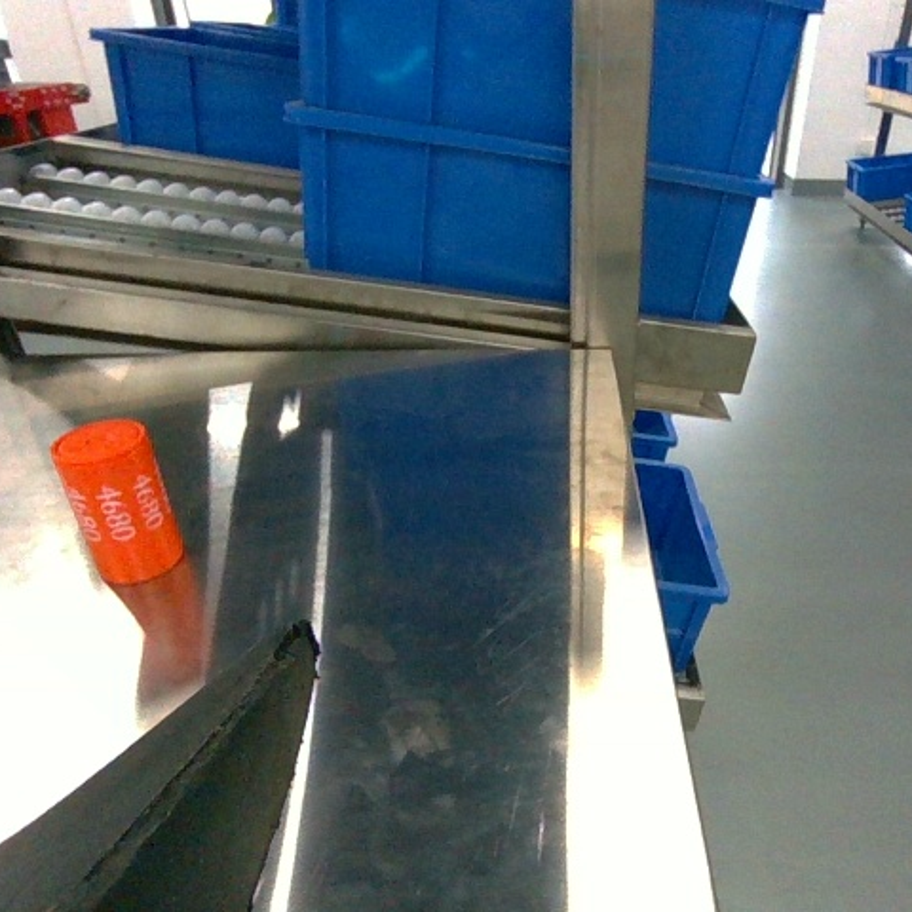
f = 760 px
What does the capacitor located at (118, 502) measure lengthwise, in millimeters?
Around 95 mm.
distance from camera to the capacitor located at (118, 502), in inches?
Around 15.9 in.
